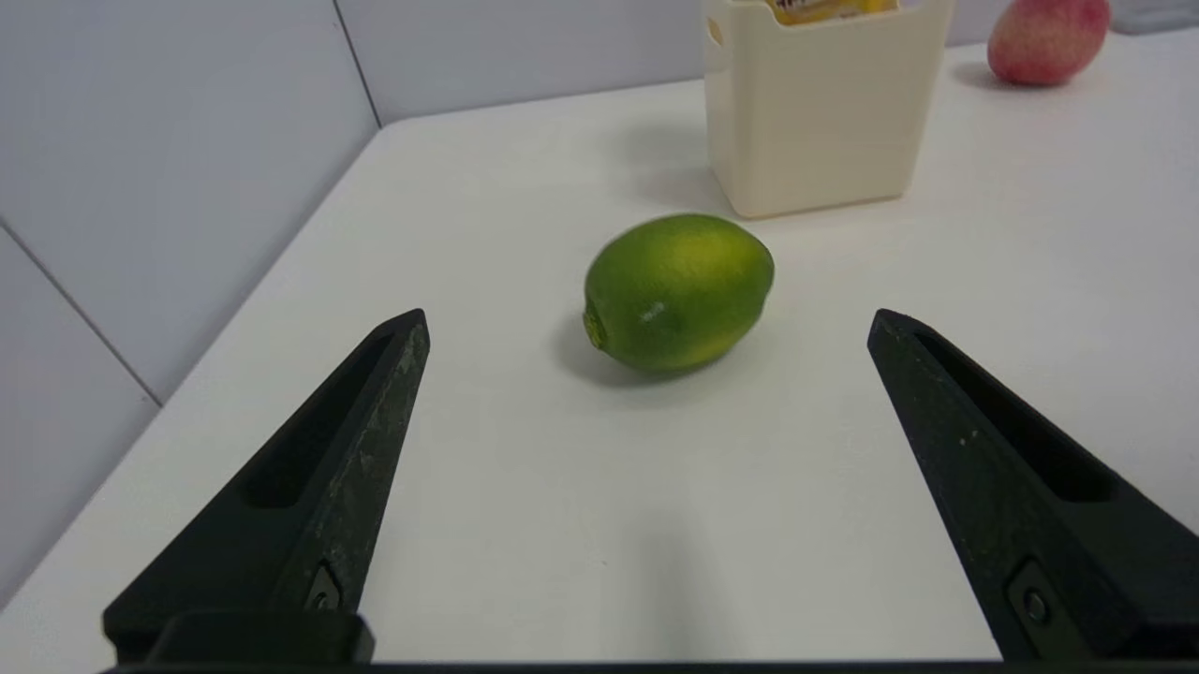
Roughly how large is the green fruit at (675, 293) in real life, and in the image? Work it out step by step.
True span ≈ 8.1 cm
Edges: (585, 293), (767, 293)
Span in pixels = 767 - 585 = 182 px
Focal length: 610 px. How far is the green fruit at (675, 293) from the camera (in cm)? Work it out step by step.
Distance from the camera = focal length * true span / span in pixels = 610 * 8.1 / 182 = 27.1 cm
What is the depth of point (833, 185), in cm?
36.2
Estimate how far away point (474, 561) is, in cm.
23.1
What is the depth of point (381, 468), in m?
0.096
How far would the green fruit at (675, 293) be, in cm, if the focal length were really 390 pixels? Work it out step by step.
Distance from the camera = focal length * true span / span in pixels = 390 * 8.1 / 182 = 17.4 cm
